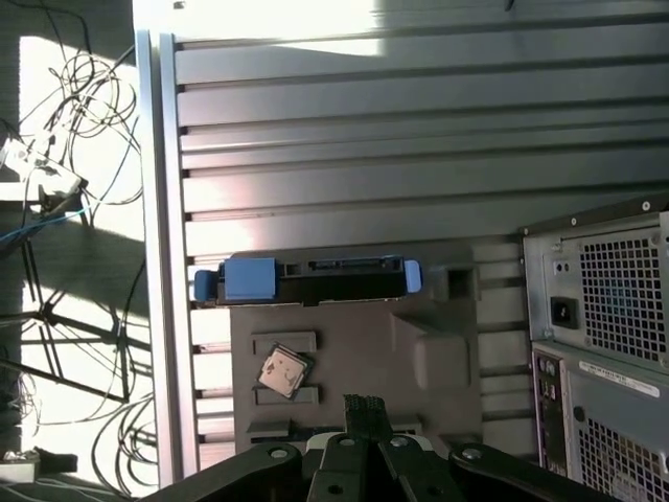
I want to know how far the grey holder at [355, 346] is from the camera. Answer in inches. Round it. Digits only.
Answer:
14
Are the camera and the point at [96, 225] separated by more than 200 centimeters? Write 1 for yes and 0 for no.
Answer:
0
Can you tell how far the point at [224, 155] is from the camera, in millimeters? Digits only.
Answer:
377
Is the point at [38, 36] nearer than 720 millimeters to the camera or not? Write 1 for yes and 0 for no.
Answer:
0
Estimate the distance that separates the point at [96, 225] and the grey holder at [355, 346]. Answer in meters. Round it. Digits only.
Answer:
1.11
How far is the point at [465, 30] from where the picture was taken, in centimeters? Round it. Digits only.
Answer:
39
